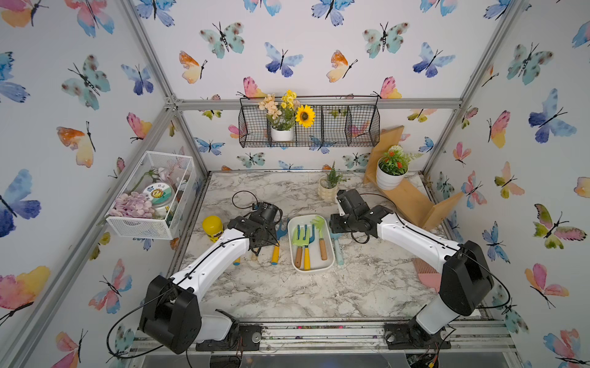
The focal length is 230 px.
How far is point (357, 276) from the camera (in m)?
0.885
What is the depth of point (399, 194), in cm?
105.2
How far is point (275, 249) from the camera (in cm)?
94.0
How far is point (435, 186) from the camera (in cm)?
119.4
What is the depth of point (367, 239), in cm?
70.8
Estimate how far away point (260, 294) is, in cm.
84.4
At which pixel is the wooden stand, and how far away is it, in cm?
(410, 199), 103.7 cm
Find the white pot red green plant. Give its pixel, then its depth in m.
(392, 166), 0.945 m
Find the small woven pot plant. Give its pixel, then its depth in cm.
(328, 185), 104.4 cm
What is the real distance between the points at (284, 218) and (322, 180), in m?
0.256
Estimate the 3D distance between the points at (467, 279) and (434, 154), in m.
0.856
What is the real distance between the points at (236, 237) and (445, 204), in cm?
73.2
